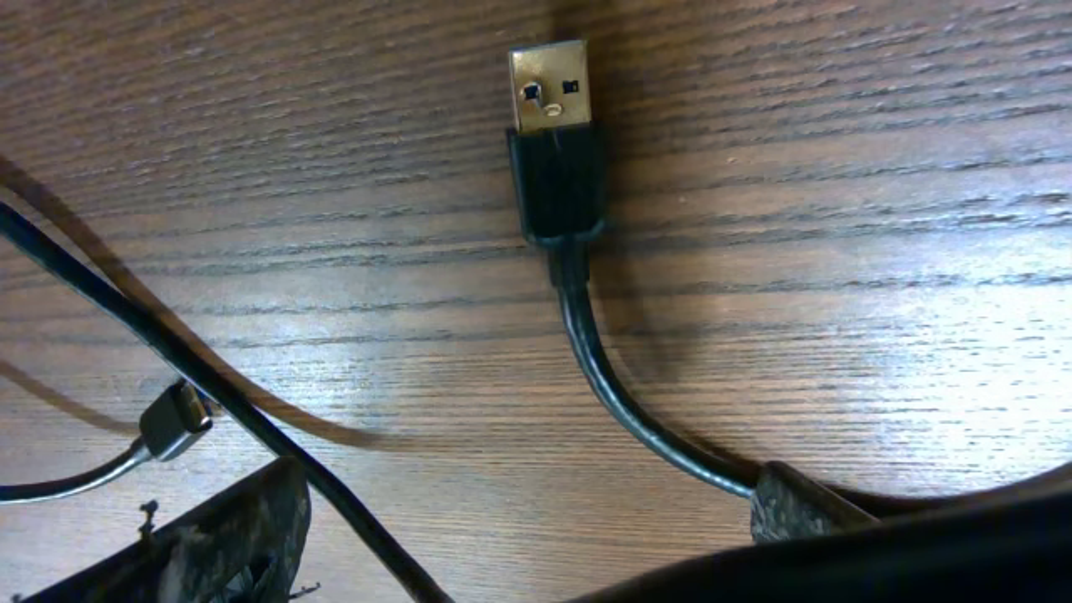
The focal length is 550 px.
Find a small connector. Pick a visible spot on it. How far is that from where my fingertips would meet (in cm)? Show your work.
Where the fingertips would meet: at (530, 499), depth ≈ 9.5 cm
Small connector: at (553, 136), depth ≈ 8.8 cm
Ahead = object depth − fingertip depth = 8.8 − 9.5 = -0.7 cm
Right of the fingertips ≈ 0.4 cm
Down from the fingertips ≈ -6.1 cm
Distance = √(ahead² + right² + down²) = √((-0.7)² + 0.4² + (-6.1)²) = 6.2 cm
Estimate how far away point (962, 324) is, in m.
0.096
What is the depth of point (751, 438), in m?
0.119
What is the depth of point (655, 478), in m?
0.132
